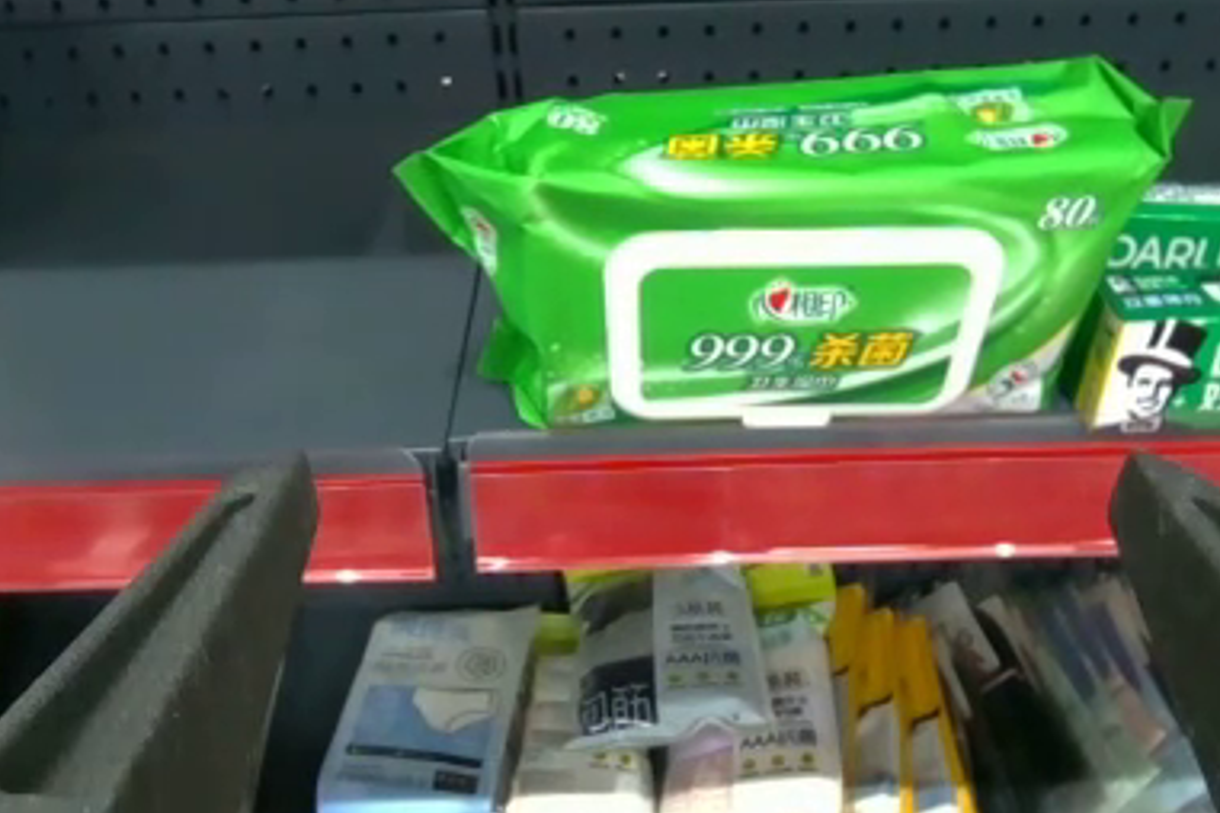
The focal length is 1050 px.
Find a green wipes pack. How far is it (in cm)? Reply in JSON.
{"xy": [782, 254], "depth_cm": 31.5}
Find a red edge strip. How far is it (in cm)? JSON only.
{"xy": [8, 539], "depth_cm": 38.2}
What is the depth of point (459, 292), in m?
0.458
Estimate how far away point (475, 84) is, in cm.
57.6
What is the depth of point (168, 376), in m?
0.420
